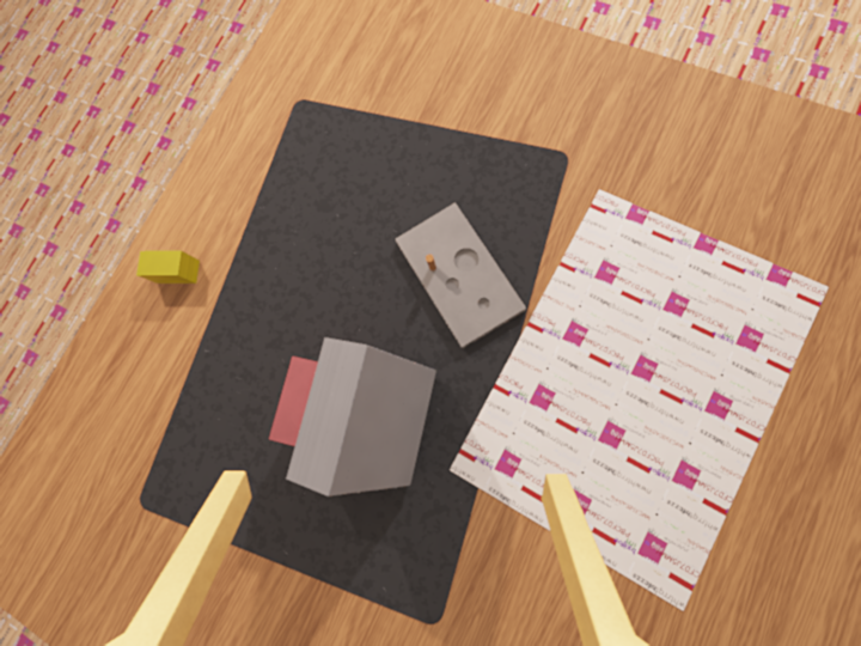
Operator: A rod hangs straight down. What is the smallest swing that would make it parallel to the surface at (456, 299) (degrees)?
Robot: Approx. 90 degrees.
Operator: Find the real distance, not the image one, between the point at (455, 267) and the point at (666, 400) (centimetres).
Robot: Approx. 21.8 cm.
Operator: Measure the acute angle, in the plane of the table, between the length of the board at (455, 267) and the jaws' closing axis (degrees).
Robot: Approx. 59 degrees.
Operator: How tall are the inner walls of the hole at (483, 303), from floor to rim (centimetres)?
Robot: Approx. 0.4 cm.
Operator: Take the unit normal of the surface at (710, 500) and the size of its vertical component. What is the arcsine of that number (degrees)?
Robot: Approx. 90 degrees.
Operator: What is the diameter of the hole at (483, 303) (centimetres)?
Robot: Approx. 1.1 cm.
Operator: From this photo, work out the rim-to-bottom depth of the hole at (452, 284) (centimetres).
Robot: Approx. 0.3 cm.
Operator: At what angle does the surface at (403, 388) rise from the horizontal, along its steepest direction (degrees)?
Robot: Approx. 70 degrees.
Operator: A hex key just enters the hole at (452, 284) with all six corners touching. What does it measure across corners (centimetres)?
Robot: Approx. 1.3 cm.
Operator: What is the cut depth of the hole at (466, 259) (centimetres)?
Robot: Approx. 0.4 cm.
